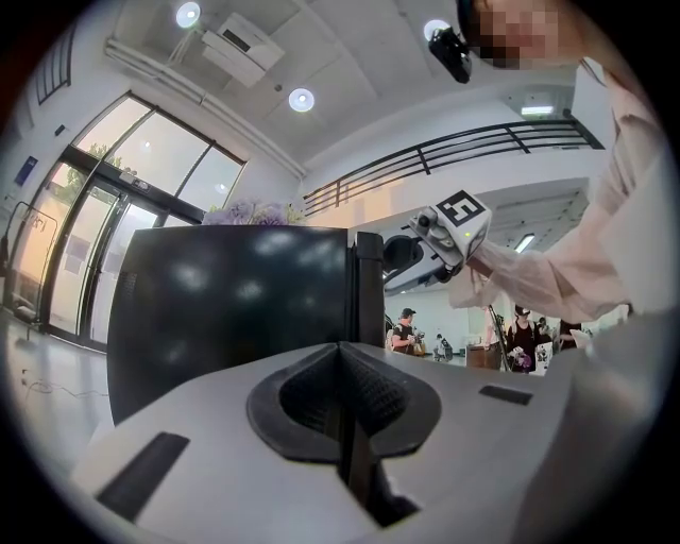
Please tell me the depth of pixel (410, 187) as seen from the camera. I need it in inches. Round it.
72
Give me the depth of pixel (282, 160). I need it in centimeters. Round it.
359
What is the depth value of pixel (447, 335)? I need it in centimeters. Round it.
515
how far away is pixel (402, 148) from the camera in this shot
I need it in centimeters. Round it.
236
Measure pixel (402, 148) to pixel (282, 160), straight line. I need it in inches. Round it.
116
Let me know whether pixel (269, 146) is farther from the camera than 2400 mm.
yes
